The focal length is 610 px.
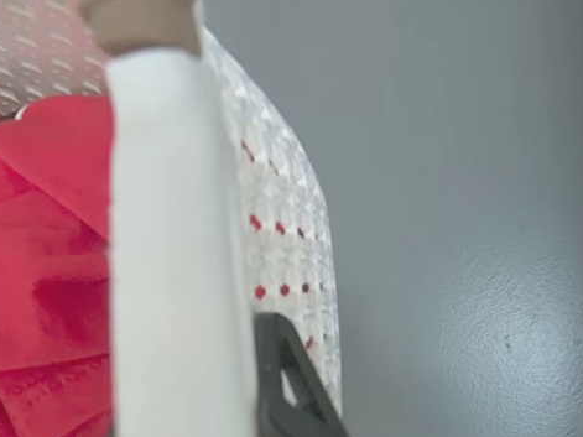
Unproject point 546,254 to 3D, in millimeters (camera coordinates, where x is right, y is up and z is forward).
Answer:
(88, -13, 227)

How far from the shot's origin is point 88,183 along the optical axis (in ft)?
0.532

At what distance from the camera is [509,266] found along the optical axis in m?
0.228

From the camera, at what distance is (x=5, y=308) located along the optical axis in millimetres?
150

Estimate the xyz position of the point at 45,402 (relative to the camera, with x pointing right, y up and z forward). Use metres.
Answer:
(-0.066, -0.050, 0.152)

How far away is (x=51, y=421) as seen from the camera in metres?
0.151

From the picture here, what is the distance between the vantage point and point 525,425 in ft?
0.735

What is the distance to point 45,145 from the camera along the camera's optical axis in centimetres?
16.7

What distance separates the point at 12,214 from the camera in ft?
0.530

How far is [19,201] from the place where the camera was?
0.539 ft

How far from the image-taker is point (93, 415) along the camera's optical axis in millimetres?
154
